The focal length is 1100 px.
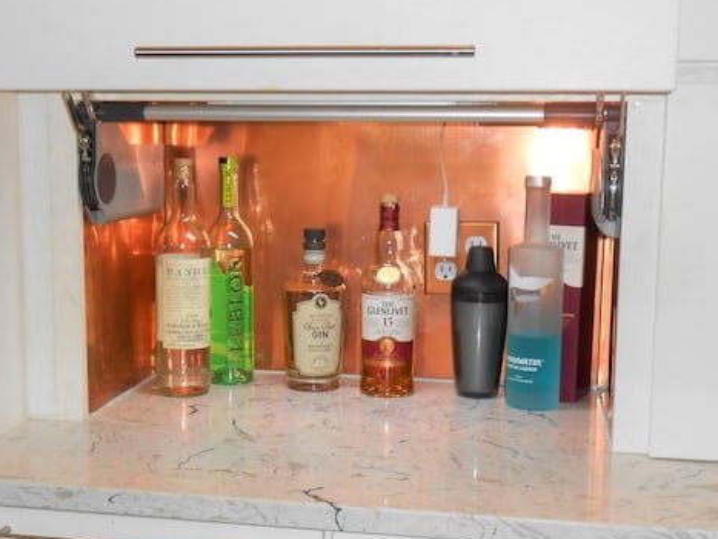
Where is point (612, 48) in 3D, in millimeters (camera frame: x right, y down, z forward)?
(294, -257, 1298)

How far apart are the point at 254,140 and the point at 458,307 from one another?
1.48 ft

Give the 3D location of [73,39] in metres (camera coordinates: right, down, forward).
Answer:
(-0.36, -0.29, 1.38)

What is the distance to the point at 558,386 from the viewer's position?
66.9 inches

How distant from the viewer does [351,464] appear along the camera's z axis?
1401 millimetres

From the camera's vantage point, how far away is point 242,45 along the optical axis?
4.42ft

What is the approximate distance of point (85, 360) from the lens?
1597 mm

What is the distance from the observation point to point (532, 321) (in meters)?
1.66

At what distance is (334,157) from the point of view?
1837mm

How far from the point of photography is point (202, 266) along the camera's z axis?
1.67 meters

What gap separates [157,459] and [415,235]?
632 millimetres

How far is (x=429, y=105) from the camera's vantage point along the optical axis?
1.52 m

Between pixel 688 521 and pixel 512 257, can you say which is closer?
pixel 688 521

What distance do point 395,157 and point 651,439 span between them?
64 centimetres

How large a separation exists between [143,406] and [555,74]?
0.80m

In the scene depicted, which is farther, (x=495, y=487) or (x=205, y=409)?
(x=205, y=409)

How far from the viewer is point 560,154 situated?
1.77 meters

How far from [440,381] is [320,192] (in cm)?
38

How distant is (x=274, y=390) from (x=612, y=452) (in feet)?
1.83

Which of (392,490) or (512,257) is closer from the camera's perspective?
(392,490)

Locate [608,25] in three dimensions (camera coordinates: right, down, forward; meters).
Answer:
(0.29, -0.28, 1.30)
